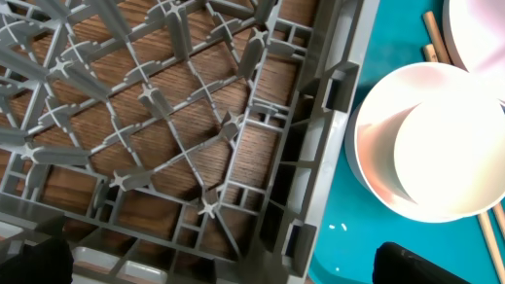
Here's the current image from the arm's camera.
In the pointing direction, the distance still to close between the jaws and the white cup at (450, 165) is 9.8 centimeters.
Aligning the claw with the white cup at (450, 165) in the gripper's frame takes 14.2 centimeters to the right and 2.6 centimeters down.
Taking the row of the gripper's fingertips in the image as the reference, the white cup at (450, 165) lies above it.
